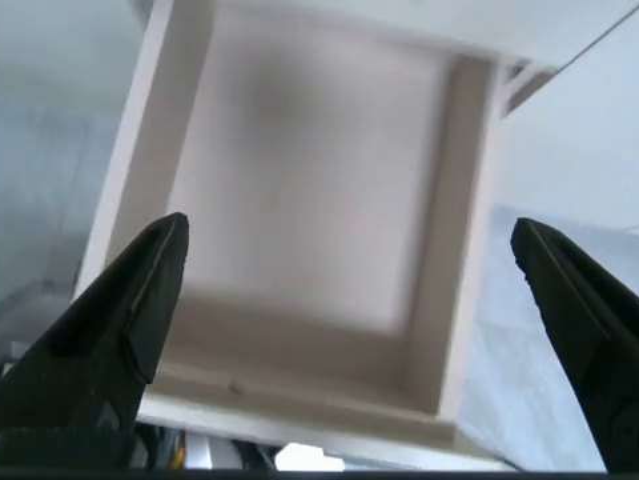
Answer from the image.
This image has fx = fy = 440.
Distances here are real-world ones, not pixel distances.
**Question:** Give me the direct distance from the spot at 437,351 to the spot at 535,431.
**Answer:** 22.2 inches

**Question:** Give me the direct distance from the spot at 216,79 to the spot at 285,180.
**Answer:** 5.9 inches

**Question:** Give me the direct distance from the spot at 517,75 to the spot at 382,428.
**Answer:** 13.7 inches

**Question:** From where this photo was taken, how far away is the spot at 285,180?
**Answer:** 21.6 inches

**Question:** distance from camera to the spot at 475,391?
**Answer:** 33.1 inches

